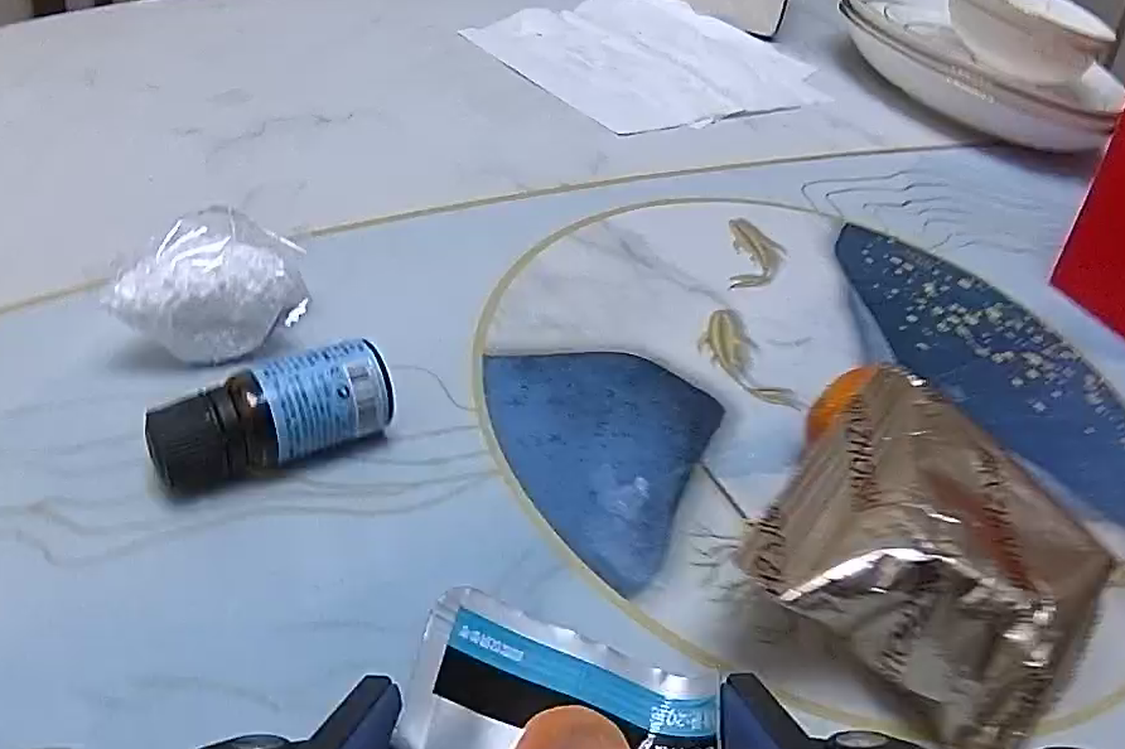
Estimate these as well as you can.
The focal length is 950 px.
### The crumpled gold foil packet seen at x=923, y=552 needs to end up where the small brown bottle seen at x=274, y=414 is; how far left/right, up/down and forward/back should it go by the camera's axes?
Left 14.6 centimetres, up 3.1 centimetres, forward 3.5 centimetres

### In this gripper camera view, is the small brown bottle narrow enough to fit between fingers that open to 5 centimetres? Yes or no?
Yes

